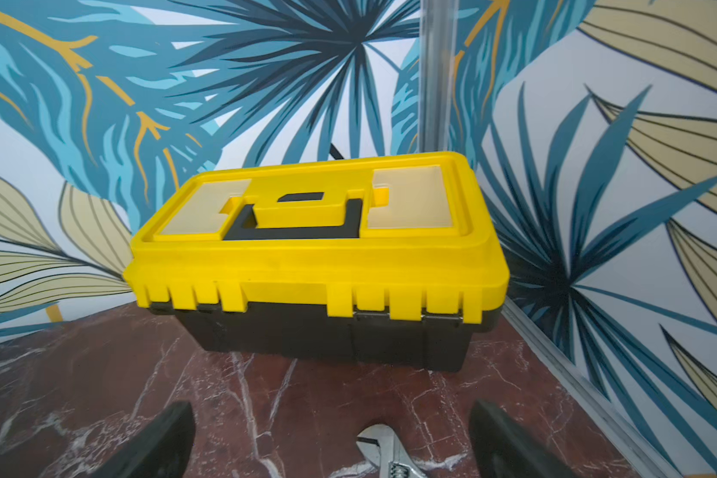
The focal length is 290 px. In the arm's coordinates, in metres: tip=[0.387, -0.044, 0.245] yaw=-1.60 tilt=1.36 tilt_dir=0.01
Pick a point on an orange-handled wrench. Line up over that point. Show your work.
Orange-handled wrench: pixel (398, 473)
Spot straight below the gripper: below the image
Offset right in the image ≈ 0.021 m
Offset up in the image ≈ 0.044 m
Image right, in the arm's axes = (cos(yaw), sin(yaw)) = (cos(-1.60), sin(-1.60)) = (-0.029, -1.000)
Image up, in the arm's axes = (-sin(yaw), cos(yaw)) = (1.000, -0.029)
Move = offset right · image right + offset up · image up = 0.021 · (-0.029, -1.000) + 0.044 · (1.000, -0.029) = (0.043, -0.022) m
New position = tip + move = (0.387, -0.044) + (0.043, -0.022) = (0.430, -0.066) m
Distance to move = √(0.043² + (-0.022)²) = 0.048 m
Lined up before the move (within 0.02 m)? 0.048 ≥ 0.02, so no
